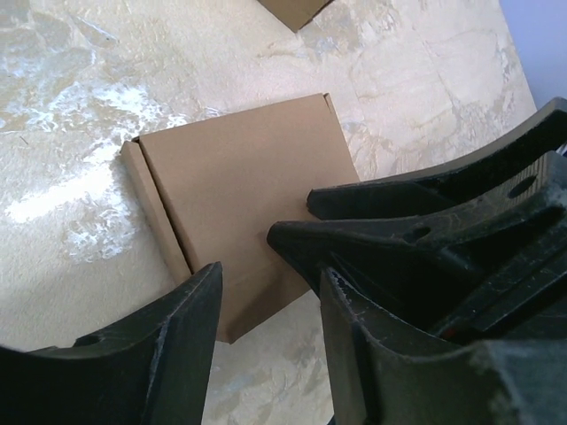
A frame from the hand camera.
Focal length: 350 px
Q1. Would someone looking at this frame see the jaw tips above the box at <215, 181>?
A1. nope

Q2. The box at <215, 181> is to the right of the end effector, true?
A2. nope

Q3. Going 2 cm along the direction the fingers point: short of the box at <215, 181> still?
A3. yep

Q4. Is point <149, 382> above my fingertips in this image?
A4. nope

